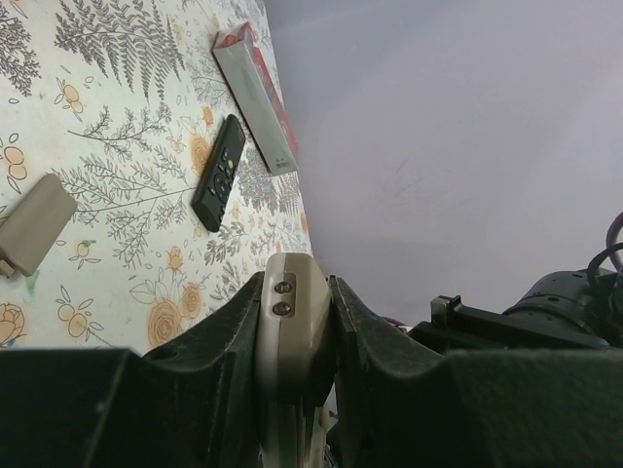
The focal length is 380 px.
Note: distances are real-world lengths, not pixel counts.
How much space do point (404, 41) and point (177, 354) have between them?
0.756 metres

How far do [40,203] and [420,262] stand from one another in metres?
0.673

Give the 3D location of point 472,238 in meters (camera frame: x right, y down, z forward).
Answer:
(0.321, 0.002, 0.723)

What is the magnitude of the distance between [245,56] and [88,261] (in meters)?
0.311

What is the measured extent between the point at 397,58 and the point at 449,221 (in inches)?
12.59

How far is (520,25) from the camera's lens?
64.8 centimetres

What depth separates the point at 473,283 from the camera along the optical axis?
73.6 centimetres

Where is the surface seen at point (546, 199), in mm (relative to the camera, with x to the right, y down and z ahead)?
(438, -69, 682)

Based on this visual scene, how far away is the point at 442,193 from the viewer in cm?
72.2

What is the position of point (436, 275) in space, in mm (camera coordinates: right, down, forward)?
(261, 74, 749)

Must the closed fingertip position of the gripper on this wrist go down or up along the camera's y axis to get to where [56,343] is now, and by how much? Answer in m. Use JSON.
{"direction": "down", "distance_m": 0.035}

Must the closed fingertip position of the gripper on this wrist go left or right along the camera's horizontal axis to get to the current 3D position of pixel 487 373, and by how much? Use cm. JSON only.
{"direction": "right", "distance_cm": 1.7}

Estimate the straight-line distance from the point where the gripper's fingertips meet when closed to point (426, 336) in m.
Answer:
0.096

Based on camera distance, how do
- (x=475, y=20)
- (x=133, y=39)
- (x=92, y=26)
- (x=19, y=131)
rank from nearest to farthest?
(x=19, y=131)
(x=92, y=26)
(x=133, y=39)
(x=475, y=20)

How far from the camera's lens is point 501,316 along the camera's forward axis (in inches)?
7.83

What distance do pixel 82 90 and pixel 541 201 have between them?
0.725 meters

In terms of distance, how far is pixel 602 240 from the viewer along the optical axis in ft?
2.206

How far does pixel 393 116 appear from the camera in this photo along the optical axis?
719 millimetres

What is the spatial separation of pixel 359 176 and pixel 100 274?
23.28 inches

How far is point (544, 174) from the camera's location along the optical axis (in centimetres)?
67.6

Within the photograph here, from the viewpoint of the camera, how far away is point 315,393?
0.099 meters

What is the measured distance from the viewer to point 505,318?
19.6 centimetres

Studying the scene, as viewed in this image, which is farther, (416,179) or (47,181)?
(416,179)

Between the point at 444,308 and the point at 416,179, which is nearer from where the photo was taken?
the point at 444,308

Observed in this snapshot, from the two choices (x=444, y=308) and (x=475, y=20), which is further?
(x=475, y=20)

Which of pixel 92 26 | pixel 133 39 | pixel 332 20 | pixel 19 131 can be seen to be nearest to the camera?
pixel 19 131

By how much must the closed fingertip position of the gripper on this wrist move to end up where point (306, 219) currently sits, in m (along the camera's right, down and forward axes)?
(0.006, -0.052, 0.590)
